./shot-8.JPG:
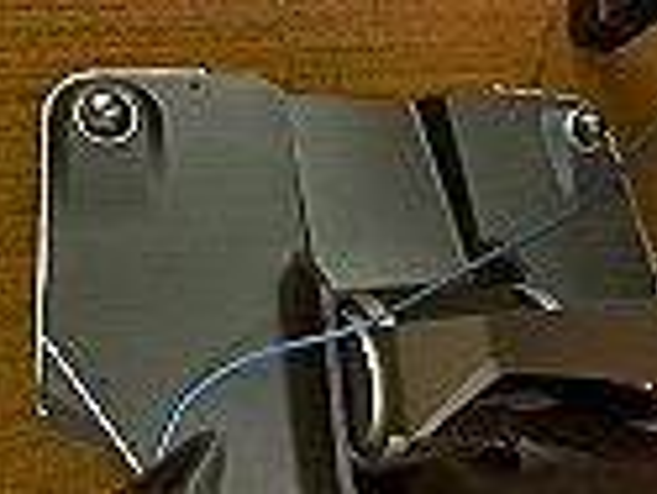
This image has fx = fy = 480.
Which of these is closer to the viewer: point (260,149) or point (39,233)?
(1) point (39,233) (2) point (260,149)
(1) point (39,233)
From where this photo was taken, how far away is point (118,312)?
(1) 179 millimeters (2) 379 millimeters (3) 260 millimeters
(2) 379 millimeters
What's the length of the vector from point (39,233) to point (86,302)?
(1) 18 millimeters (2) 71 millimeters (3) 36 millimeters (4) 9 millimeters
(2) 71 millimeters
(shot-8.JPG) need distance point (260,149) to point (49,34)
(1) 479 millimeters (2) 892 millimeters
(1) 479 millimeters
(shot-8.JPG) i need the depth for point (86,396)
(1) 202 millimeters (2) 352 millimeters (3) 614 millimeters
(2) 352 millimeters
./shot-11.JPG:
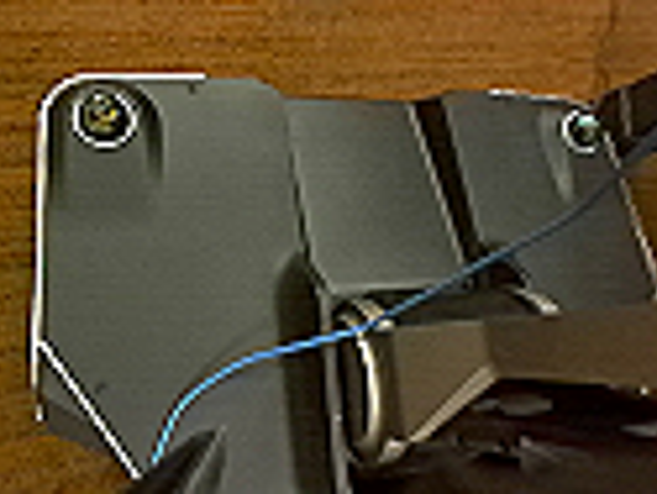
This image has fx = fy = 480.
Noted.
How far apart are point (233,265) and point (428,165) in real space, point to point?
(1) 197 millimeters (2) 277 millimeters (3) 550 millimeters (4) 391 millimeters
(2) 277 millimeters
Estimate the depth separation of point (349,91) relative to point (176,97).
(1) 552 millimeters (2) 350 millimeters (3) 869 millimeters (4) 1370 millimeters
(2) 350 millimeters
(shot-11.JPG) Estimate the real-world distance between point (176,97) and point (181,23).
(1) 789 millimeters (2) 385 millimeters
(2) 385 millimeters
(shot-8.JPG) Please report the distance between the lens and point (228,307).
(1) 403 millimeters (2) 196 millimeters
(1) 403 millimeters
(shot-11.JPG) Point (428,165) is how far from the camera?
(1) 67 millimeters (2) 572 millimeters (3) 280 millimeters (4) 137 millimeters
(2) 572 millimeters
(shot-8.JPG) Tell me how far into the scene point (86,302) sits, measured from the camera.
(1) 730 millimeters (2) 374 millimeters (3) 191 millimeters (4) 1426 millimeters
(2) 374 millimeters
